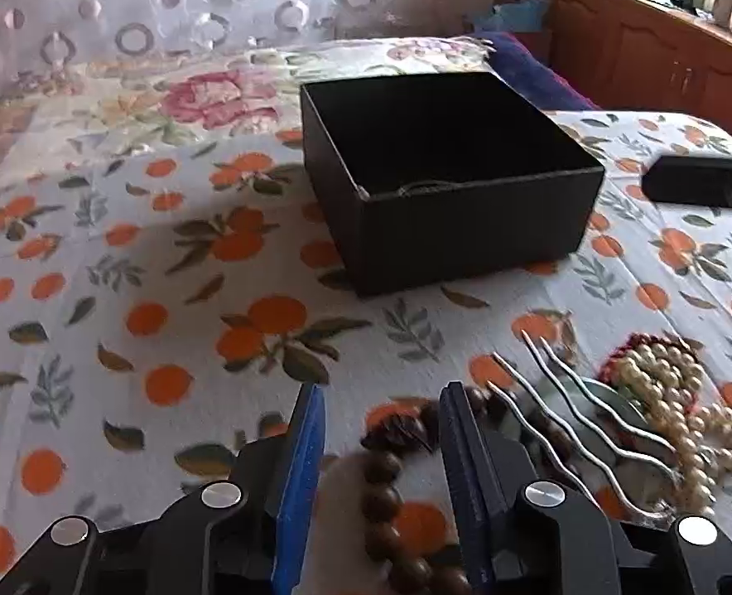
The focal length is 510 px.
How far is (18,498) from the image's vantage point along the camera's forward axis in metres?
0.156

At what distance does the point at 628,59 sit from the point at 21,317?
71.21 inches

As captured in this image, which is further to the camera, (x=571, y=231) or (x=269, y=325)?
(x=571, y=231)

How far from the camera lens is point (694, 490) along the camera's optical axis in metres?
0.158

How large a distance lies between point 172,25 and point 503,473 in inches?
84.19

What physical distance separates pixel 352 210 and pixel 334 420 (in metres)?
0.087

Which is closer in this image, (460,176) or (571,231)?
(571,231)

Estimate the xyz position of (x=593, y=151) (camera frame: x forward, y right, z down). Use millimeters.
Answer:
(358, 177, -113)

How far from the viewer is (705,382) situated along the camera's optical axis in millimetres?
204

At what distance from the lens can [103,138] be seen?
0.898 meters

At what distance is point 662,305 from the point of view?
24.1 centimetres

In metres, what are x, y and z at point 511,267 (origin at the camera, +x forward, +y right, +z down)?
(0.253, 0.074, -0.015)

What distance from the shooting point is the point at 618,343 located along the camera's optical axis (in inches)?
8.77

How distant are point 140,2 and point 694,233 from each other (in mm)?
2047

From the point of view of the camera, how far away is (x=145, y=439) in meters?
0.182

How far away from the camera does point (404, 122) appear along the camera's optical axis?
30.7 centimetres

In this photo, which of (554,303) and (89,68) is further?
(89,68)

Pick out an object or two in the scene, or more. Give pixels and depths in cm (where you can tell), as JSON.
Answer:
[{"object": "brown bead bracelet", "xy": [392, 503]}, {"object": "orange-print bedspread", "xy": [119, 336], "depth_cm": 21.7}, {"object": "silver hair comb", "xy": [583, 419], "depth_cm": 19.3}]
